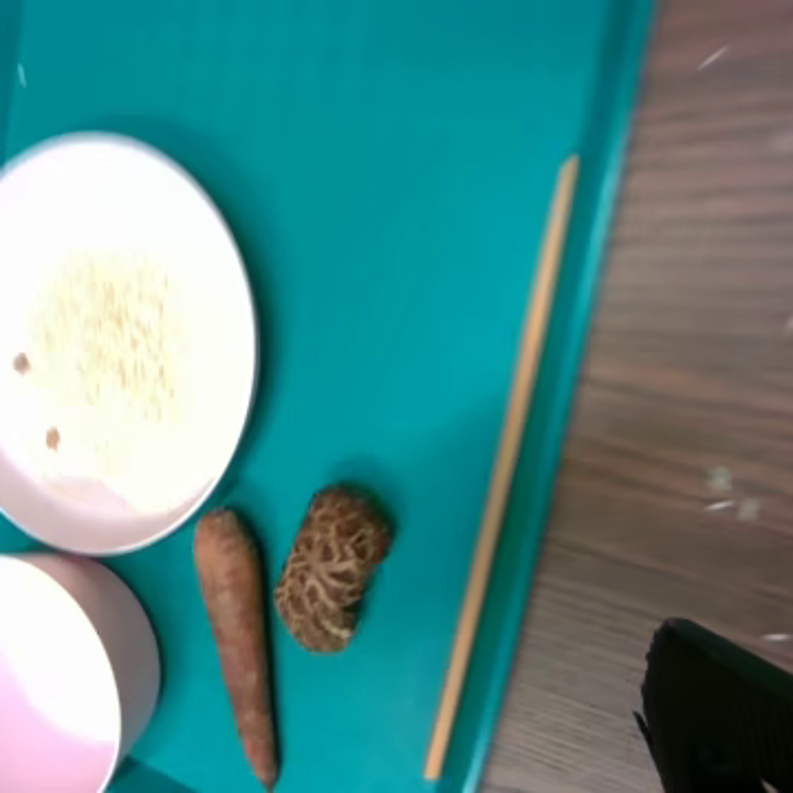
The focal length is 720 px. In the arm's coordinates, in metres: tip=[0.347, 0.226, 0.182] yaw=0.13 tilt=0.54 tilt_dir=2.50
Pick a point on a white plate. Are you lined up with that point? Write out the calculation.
White plate: at (91, 194)
Spot straight below the gripper: (502, 459)
Error right in the image ≈ -0.182 m
Error up in the image ≈ 0.110 m
Image right, in the arm's axes = (cos(yaw), sin(yaw)) = (cos(0.13), sin(0.13)) = (0.992, 0.130)
Image up, in the arm's axes = (-sin(yaw), cos(yaw)) = (-0.130, 0.992)
Move = error right × image right + error up × image up = -0.182 × (0.992, 0.130) + 0.110 × (-0.130, 0.992) = (-0.195, 0.085) m
Target = tip + move = (0.347, 0.226) + (-0.195, 0.085) = (0.152, 0.311) m
Distance to move = √((-0.195)² + 0.085²) = 0.213 m
Lined up (within 0.02 m)? 0.213 ≥ 0.02, so no
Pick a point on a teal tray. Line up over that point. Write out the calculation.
Teal tray: at (375, 122)
Spot straight below the gripper: (502, 459)
Error right in the image ≈ -0.052 m
Error up in the image ≈ 0.130 m
Image right, in the arm's axes = (cos(yaw), sin(yaw)) = (cos(0.13), sin(0.13)) = (0.992, 0.130)
Image up, in the arm's axes = (-sin(yaw), cos(yaw)) = (-0.130, 0.992)
Move = error right × image right + error up × image up = -0.052 × (0.992, 0.130) + 0.130 × (-0.130, 0.992) = (-0.068, 0.122) m
Target = tip + move = (0.347, 0.226) + (-0.068, 0.122) = (0.279, 0.348) m
Distance to move = √((-0.068)² + 0.122²) = 0.140 m
Already lined up (within 0.02 m)? 0.140 ≥ 0.02, so no
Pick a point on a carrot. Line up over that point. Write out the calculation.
Carrot: at (227, 553)
Spot straight below the gripper: (502, 459)
Error right in the image ≈ -0.104 m
Error up in the image ≈ -0.043 m
Image right, in the arm's axes = (cos(yaw), sin(yaw)) = (cos(0.13), sin(0.13)) = (0.992, 0.130)
Image up, in the arm's axes = (-sin(yaw), cos(yaw)) = (-0.130, 0.992)
Move = error right × image right + error up × image up = -0.104 × (0.992, 0.130) + (-0.043) × (-0.130, 0.992) = (-0.098, -0.056) m
Target = tip + move = (0.347, 0.226) + (-0.098, -0.056) = (0.249, 0.170) m
Distance to move = √((-0.098)² + (-0.056)²) = 0.113 m
Already lined up (within 0.02 m)? 0.113 ≥ 0.02, so no
